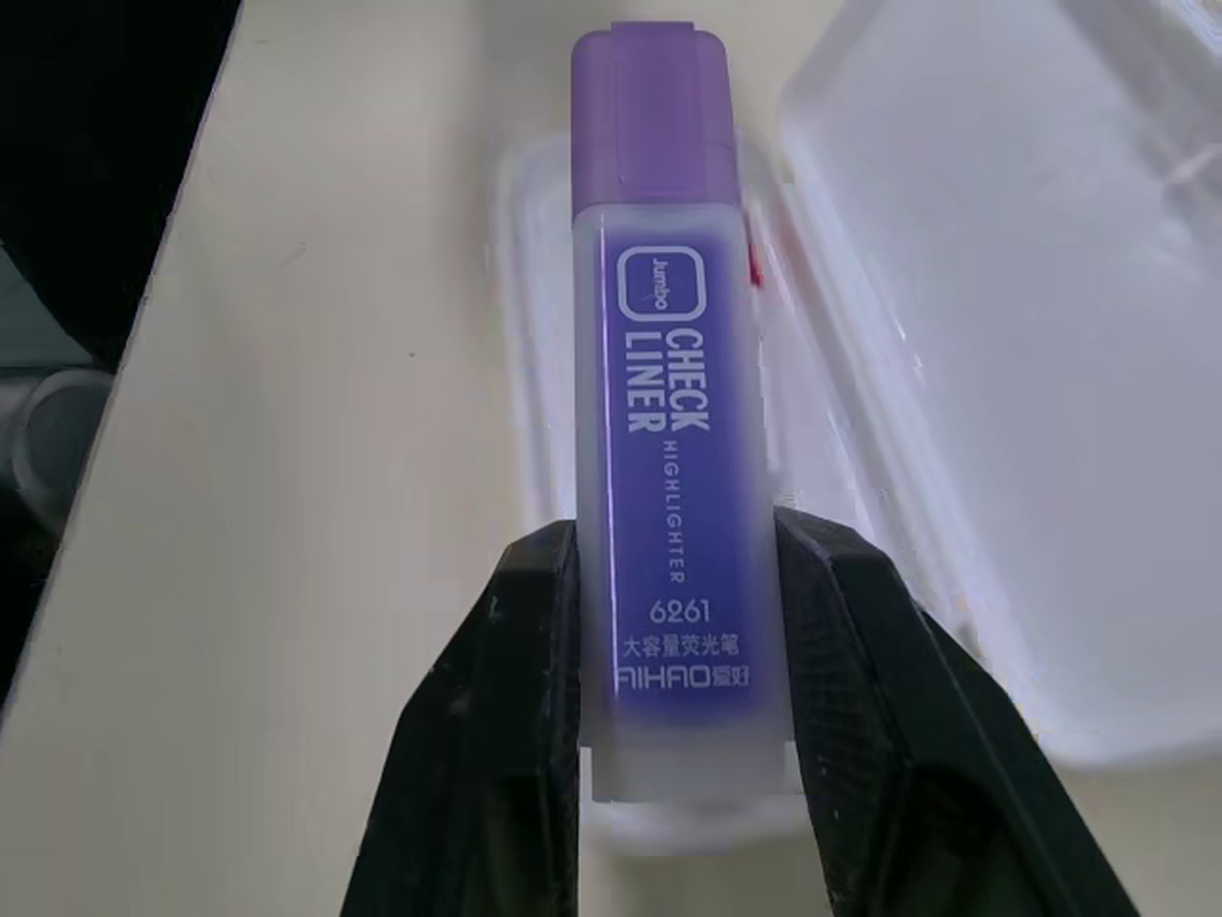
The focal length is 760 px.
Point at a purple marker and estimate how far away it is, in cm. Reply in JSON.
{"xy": [684, 682], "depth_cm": 8.3}
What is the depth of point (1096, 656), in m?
0.141
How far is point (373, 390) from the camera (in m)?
0.201
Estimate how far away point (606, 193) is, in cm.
10.3
